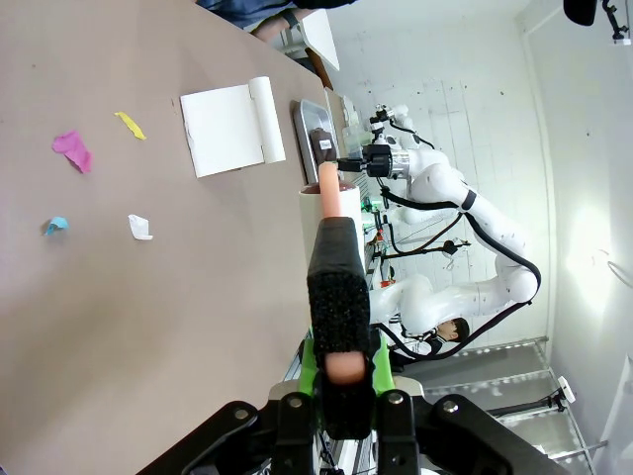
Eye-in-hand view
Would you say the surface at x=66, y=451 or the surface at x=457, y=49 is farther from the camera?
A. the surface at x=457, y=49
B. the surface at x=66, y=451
A
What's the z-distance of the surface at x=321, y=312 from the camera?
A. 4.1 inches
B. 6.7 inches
A
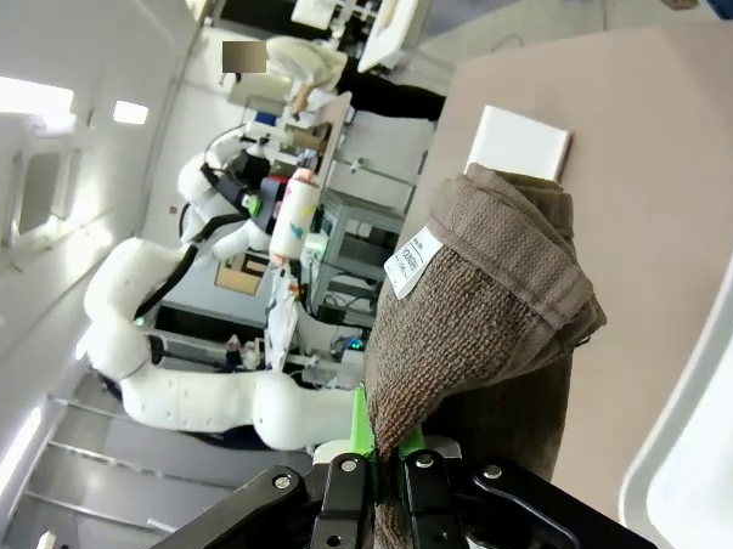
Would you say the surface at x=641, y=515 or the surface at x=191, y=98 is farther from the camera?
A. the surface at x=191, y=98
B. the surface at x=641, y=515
A
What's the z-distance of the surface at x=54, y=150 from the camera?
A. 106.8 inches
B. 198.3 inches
A
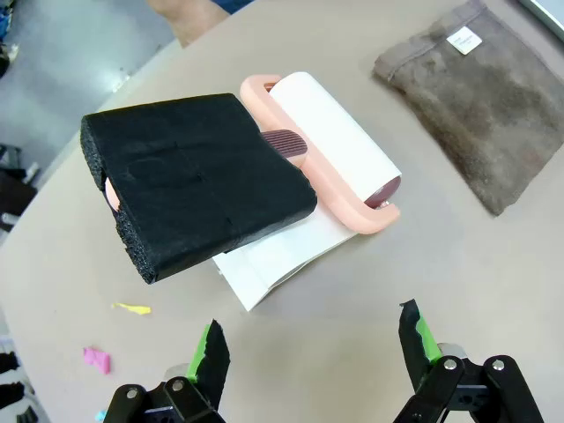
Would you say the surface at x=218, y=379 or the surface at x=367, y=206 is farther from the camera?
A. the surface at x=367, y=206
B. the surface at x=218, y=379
A
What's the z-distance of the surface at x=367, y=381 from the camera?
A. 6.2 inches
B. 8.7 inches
B
